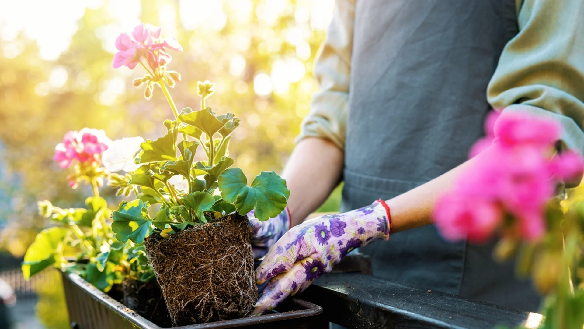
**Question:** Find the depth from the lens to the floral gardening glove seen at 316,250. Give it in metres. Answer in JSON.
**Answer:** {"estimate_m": 0.831}

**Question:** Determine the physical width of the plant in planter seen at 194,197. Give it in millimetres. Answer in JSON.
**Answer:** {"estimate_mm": 181}

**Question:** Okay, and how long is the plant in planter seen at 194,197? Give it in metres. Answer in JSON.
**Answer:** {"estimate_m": 0.320}

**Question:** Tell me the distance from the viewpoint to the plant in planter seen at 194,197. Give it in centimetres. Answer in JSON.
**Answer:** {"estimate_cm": 77.1}

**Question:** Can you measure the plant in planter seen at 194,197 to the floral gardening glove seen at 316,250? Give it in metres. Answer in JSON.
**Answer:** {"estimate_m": 0.157}

